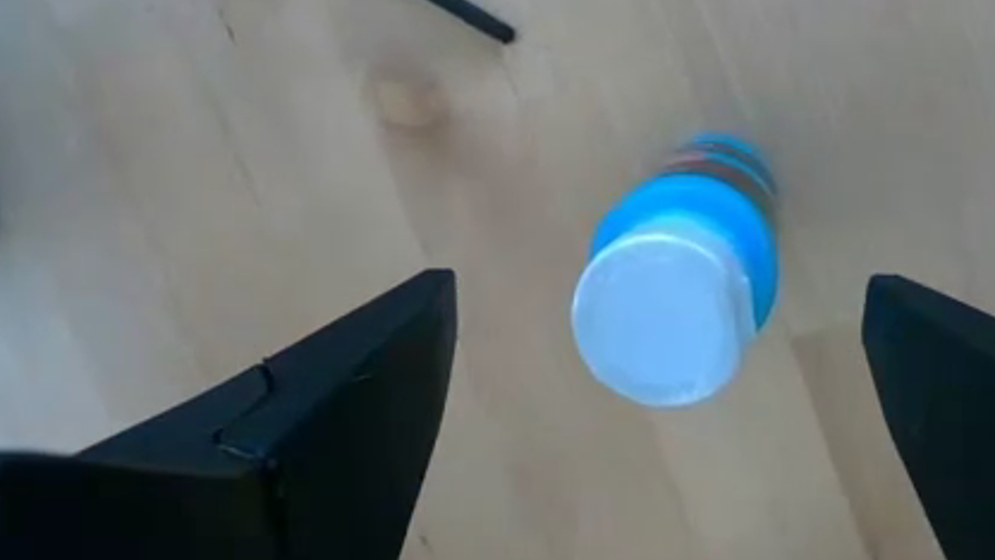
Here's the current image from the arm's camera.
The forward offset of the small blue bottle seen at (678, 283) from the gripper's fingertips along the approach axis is 0.6 centimeters.
